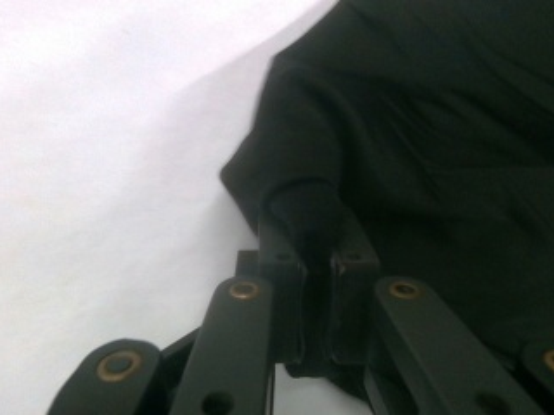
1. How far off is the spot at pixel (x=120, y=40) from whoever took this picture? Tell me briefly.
Approximately 13 cm.
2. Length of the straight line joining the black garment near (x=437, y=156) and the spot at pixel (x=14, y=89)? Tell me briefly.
approx 14 cm
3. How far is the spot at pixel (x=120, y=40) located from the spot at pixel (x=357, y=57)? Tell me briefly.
approx 8 cm
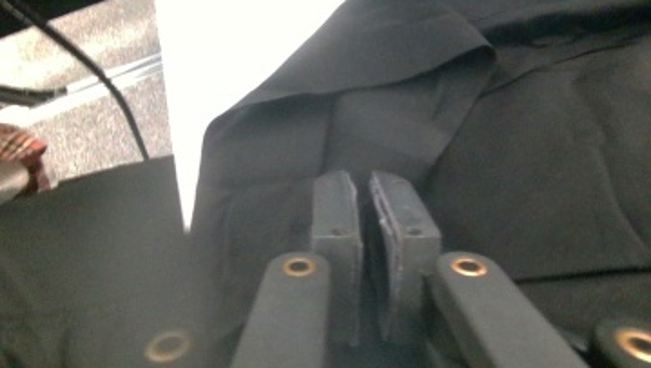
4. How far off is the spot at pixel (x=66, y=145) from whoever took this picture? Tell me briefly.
Approximately 111 cm.
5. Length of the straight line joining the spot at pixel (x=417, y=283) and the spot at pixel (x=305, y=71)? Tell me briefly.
approx 11 cm
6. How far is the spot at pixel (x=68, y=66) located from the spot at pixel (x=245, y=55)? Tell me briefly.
approx 139 cm
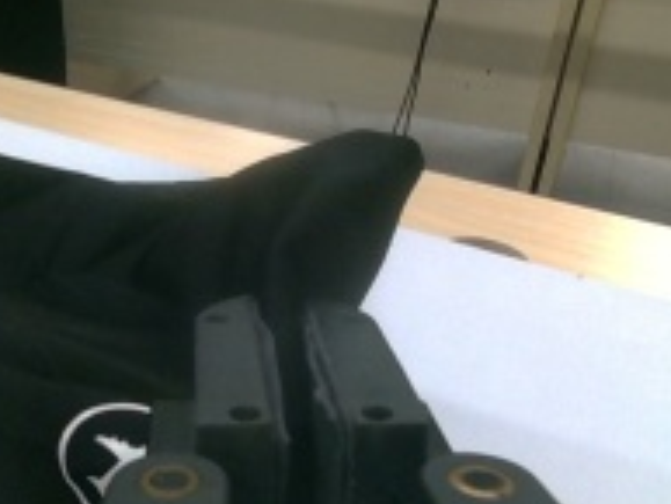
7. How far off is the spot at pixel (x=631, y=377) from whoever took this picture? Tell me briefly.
Approximately 30 cm.
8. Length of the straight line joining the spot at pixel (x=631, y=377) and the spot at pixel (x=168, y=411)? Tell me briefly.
approx 25 cm
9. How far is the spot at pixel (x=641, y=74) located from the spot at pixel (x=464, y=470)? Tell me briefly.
approx 142 cm
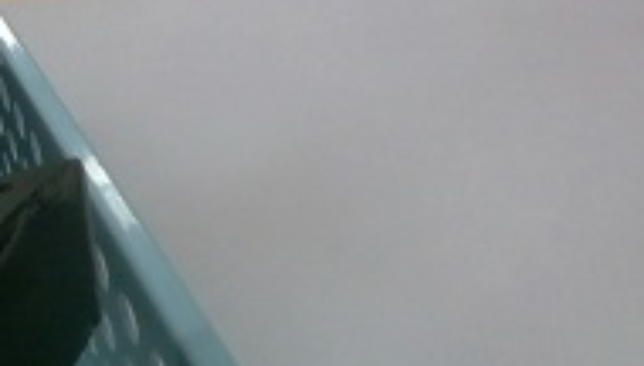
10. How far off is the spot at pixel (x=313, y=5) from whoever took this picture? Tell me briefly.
Approximately 43 cm.
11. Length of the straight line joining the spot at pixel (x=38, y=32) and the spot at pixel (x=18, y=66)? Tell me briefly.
approx 22 cm
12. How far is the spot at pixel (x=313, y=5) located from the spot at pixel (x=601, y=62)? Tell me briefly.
approx 17 cm
